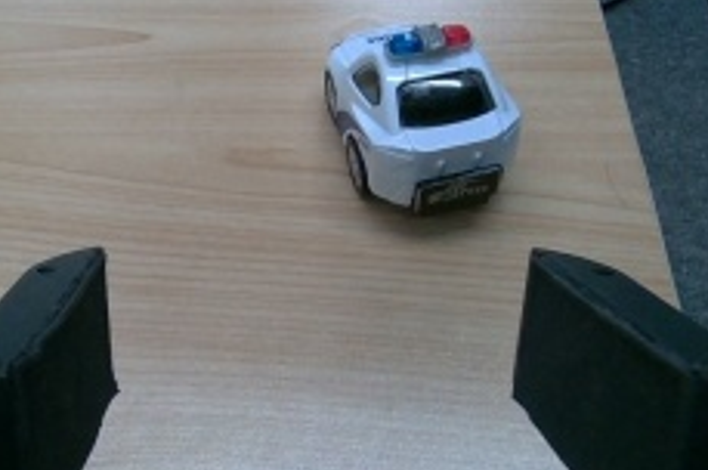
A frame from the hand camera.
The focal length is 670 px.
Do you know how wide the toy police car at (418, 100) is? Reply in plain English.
0.044 metres, roughly.
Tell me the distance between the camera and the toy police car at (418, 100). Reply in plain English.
Its depth is about 0.164 metres.
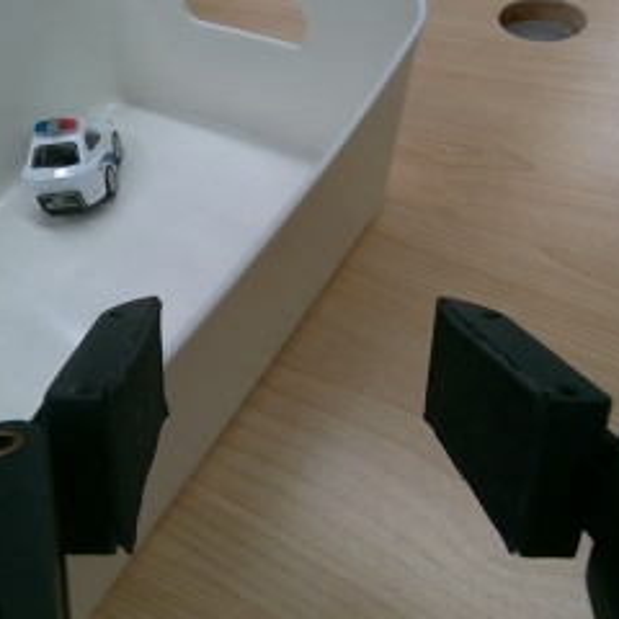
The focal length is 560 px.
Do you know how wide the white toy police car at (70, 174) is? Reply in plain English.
0.045 metres, roughly.
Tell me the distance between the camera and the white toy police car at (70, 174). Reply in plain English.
Its depth is about 0.264 metres.
